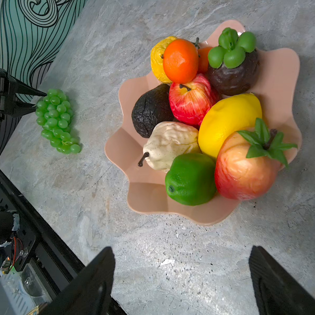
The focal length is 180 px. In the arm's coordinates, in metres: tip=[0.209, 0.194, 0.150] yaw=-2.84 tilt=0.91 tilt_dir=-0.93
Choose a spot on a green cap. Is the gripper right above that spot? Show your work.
Green cap: pixel (235, 55)
Where the gripper would land: (226, 240)
Gap right in the picture ≈ 0.043 m
Gap up in the picture ≈ 0.166 m
Picture right, in the arm's axes = (cos(yaw), sin(yaw)) = (cos(-2.84), sin(-2.84)) = (-0.955, -0.297)
Picture up, in the arm's axes = (-sin(yaw), cos(yaw)) = (0.297, -0.955)
Move = gap right * picture right + gap up * picture up = 0.043 * (-0.955, -0.297) + 0.166 * (0.297, -0.955) = (0.008, -0.171) m
Goal = tip + move = (0.209, 0.194) + (0.008, -0.171) = (0.217, 0.023) m
Distance to move = sqrt(0.008^2 + (-0.171)^2) = 0.171 m
Lined up (within 0.02 m)? 0.171 >= 0.02, so no
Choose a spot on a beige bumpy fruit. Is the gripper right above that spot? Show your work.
Beige bumpy fruit: pixel (171, 144)
Where the gripper would land: (226, 240)
Gap right in the picture ≈ -0.038 m
Gap up in the picture ≈ 0.096 m
Picture right, in the arm's axes = (cos(yaw), sin(yaw)) = (cos(-2.84), sin(-2.84)) = (-0.955, -0.297)
Picture up, in the arm's axes = (-sin(yaw), cos(yaw)) = (0.297, -0.955)
Move = gap right * picture right + gap up * picture up = -0.038 * (-0.955, -0.297) + 0.096 * (0.297, -0.955) = (0.065, -0.080) m
Goal = tip + move = (0.209, 0.194) + (0.065, -0.080) = (0.274, 0.114) m
Distance to move = sqrt(0.065^2 + (-0.080)^2) = 0.103 m
Lined up (within 0.02 m)? 0.103 >= 0.02, so no
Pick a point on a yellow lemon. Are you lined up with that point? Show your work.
Yellow lemon: pixel (229, 123)
Where the gripper would land: (226, 240)
Gap right in the picture ≈ 0.028 m
Gap up in the picture ≈ 0.107 m
Picture right, in the arm's axes = (cos(yaw), sin(yaw)) = (cos(-2.84), sin(-2.84)) = (-0.955, -0.297)
Picture up, in the arm's axes = (-sin(yaw), cos(yaw)) = (0.297, -0.955)
Move = gap right * picture right + gap up * picture up = 0.028 * (-0.955, -0.297) + 0.107 * (0.297, -0.955) = (0.005, -0.111) m
Goal = tip + move = (0.209, 0.194) + (0.005, -0.111) = (0.214, 0.083) m
Distance to move = sqrt(0.005^2 + (-0.111)^2) = 0.111 m
Lined up (within 0.02 m)? 0.111 >= 0.02, so no
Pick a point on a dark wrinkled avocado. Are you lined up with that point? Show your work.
Dark wrinkled avocado: pixel (151, 110)
Where the gripper would land: (226, 240)
Gap right in the picture ≈ -0.071 m
Gap up in the picture ≈ 0.150 m
Picture right, in the arm's axes = (cos(yaw), sin(yaw)) = (cos(-2.84), sin(-2.84)) = (-0.955, -0.297)
Picture up, in the arm's axes = (-sin(yaw), cos(yaw)) = (0.297, -0.955)
Move = gap right * picture right + gap up * picture up = -0.071 * (-0.955, -0.297) + 0.150 * (0.297, -0.955) = (0.112, -0.122) m
Goal = tip + move = (0.209, 0.194) + (0.112, -0.122) = (0.321, 0.072) m
Distance to move = sqrt(0.112^2 + (-0.122)^2) = 0.166 m
Lined up (within 0.02 m)? 0.166 >= 0.02, so no
